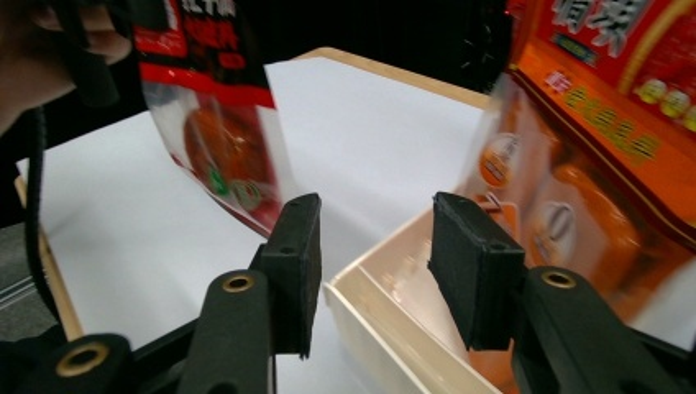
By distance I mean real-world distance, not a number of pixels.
how far the point at (624, 235) from the point at (319, 355)
Answer: approximately 8.0 in
Length of the straight line joining the point at (179, 110) and the point at (565, 119)?
Answer: approximately 7.8 in
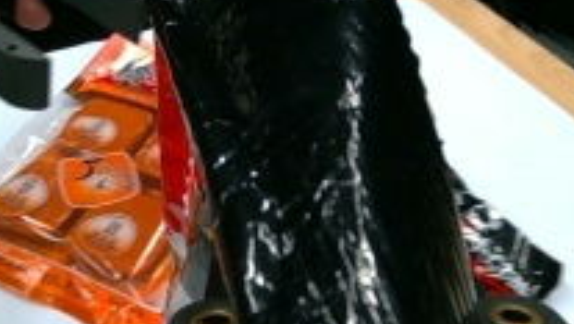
how far the point at (148, 258) from the point at (497, 9)
Answer: approximately 55.8 in
Length of the straight line joining the point at (292, 59) and the point at (140, 148)?
Answer: approximately 14.9 in
